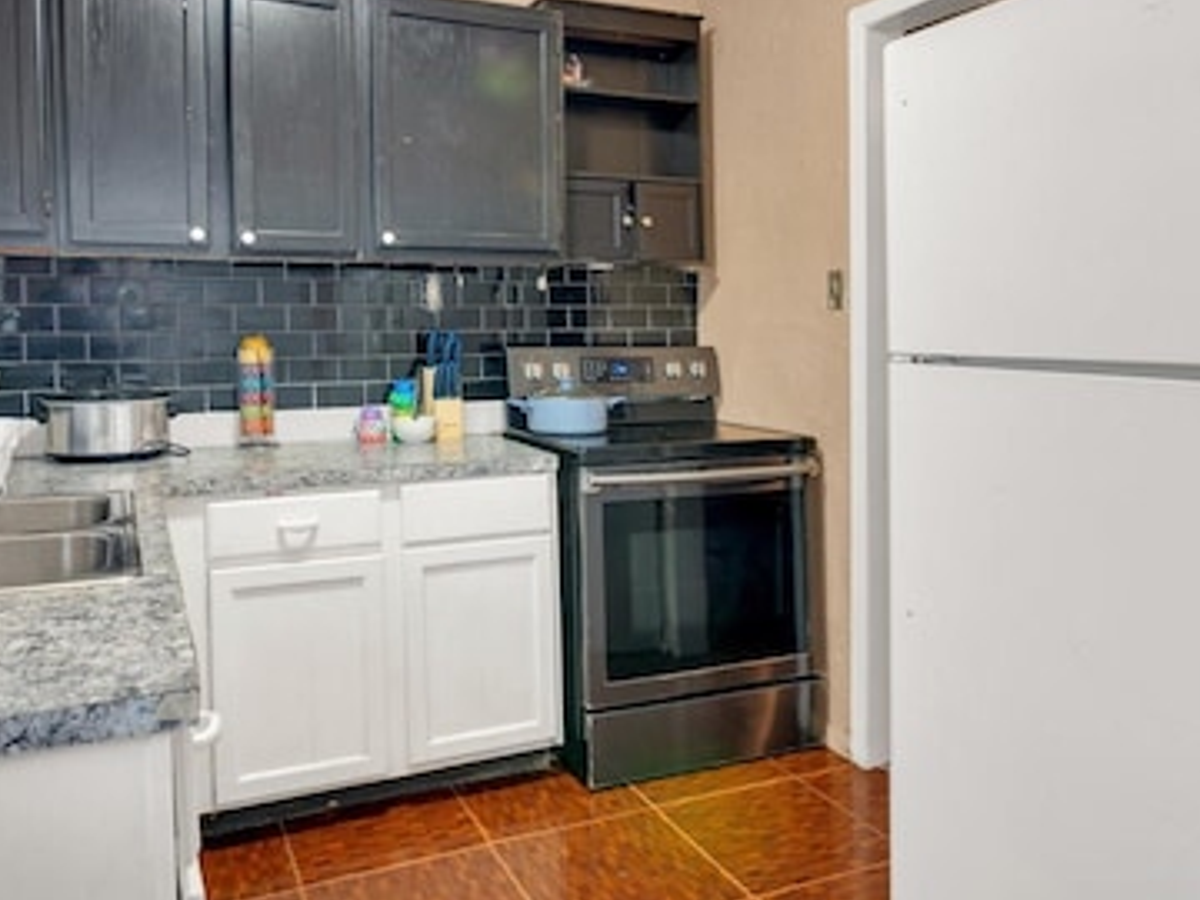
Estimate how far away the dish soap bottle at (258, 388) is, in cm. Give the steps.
Endpoints: (255, 333), (255, 444)
True size ≈ 31.8 cm
Size in the image = 444 - 333 = 111 px
Focal length ≈ 970 px
Depth = focal length * true size / size in the image = 970 * 31.8 / 111 = 277.9 cm
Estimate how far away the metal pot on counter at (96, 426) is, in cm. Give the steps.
Endpoints: (40, 422), (170, 420)
True size ≈ 32.6 cm
Size in the image = sqrt((170 - 40)^2 + (422 - 420)^2) = 130 px
Depth = focal length * true size / size in the image = 970 * 32.6 / 130 = 243.2 cm
